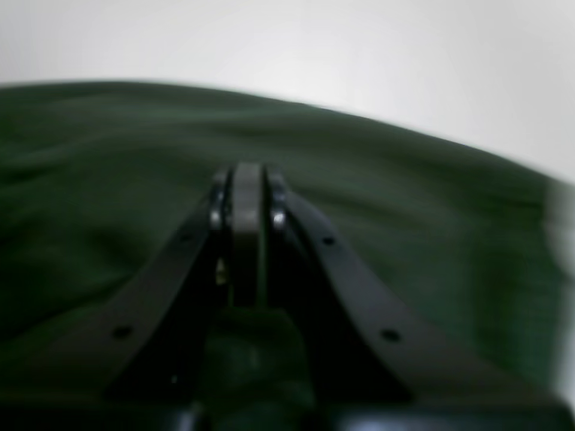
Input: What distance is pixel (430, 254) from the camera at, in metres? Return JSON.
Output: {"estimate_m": 0.154}
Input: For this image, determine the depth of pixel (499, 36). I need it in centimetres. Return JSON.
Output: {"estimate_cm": 16.4}
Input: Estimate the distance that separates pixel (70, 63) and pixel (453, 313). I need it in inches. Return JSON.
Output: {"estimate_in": 8.8}
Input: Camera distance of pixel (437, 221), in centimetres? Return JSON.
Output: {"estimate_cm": 15.6}
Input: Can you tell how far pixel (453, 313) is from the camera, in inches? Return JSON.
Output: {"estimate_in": 6.0}
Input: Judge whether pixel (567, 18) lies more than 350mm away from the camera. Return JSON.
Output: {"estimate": false}
